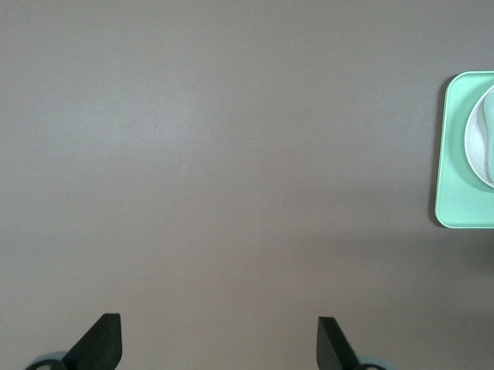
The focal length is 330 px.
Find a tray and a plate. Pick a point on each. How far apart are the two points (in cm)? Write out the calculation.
Tray: pixel (467, 203), depth ≈ 58.6 cm
Plate: pixel (475, 129), depth ≈ 55.6 cm
Gap across the image ≈ 12.6 cm
Depth gap = 58.6 - 55.6 = 3.0 cm
Total distance = √(gap across the image² + depth gap²) = √(12.6² + 3.0²) = 13.0 cm
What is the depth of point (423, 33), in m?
0.55
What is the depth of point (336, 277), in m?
0.62
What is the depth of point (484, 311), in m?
0.62
